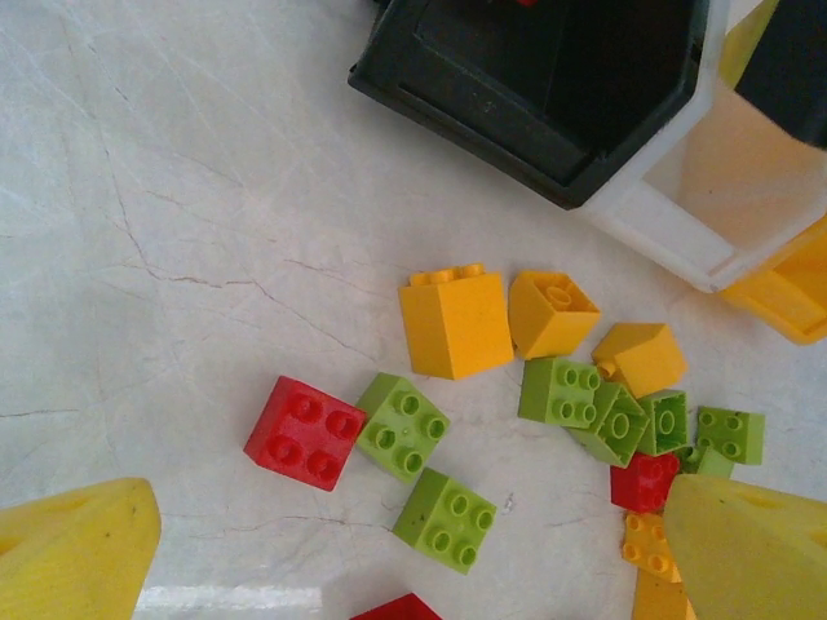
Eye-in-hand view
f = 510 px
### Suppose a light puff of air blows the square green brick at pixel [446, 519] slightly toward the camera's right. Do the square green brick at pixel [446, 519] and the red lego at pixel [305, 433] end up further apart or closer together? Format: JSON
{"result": "further apart"}

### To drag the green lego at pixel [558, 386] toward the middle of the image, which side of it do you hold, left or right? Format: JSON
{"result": "left"}

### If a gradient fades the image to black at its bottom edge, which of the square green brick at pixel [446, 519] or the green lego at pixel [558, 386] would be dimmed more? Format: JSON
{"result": "the square green brick"}

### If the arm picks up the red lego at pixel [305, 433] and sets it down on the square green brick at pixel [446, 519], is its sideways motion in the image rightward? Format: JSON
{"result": "yes"}

